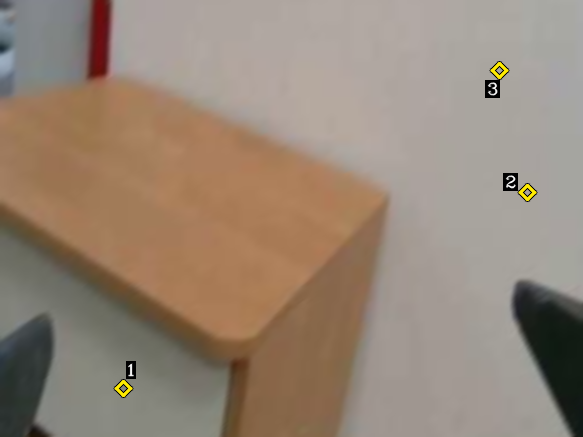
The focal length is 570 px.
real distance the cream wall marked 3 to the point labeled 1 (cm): 40.5
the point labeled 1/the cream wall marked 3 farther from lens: cream wall marked 3
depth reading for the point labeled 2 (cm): 57.3
